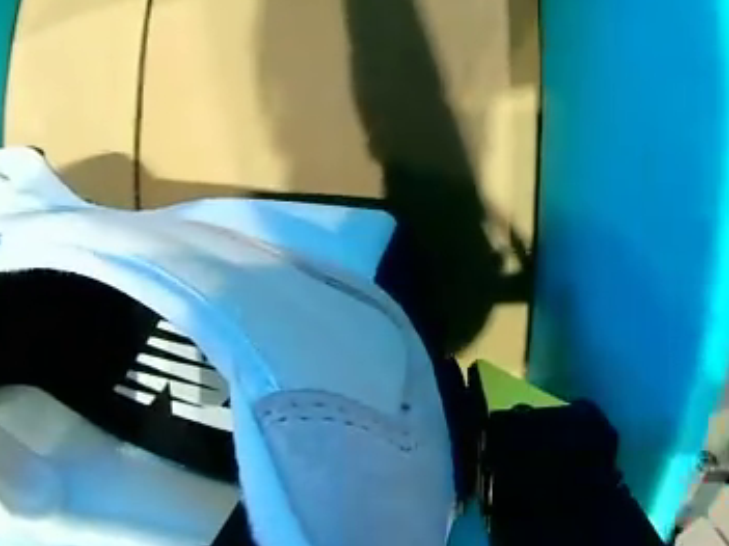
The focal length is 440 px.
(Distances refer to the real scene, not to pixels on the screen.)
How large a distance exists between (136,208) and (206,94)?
0.076 meters

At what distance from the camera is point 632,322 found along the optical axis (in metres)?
0.100

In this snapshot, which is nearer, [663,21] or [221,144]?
[663,21]

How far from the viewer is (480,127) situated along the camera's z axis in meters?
0.186

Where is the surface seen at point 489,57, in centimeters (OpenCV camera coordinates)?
(5.6, -9.8, 17.8)

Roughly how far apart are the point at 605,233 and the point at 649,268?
29 millimetres

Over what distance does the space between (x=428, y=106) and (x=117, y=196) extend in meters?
0.181

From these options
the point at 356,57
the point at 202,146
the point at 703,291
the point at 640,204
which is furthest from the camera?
the point at 202,146

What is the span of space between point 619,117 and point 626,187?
2.1 centimetres

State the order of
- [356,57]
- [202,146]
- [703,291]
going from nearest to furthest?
[703,291]
[356,57]
[202,146]

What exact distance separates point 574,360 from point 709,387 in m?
0.077

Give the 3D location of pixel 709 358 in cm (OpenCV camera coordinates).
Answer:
(6.6, 2.0, 6.6)

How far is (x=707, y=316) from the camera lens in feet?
0.216

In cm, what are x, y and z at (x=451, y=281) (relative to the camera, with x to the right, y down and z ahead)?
(4.1, 0.4, 20.6)

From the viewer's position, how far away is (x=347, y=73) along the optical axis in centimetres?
18.9

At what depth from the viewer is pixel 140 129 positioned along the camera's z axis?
8.33 inches

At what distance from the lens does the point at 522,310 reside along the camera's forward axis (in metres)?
0.204

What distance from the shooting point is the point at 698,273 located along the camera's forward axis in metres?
0.069

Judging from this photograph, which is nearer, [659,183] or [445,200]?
[659,183]

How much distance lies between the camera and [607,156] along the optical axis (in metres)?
0.113

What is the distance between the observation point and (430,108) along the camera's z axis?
188 millimetres

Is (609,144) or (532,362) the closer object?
(609,144)

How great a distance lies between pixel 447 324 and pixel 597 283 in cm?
9.6
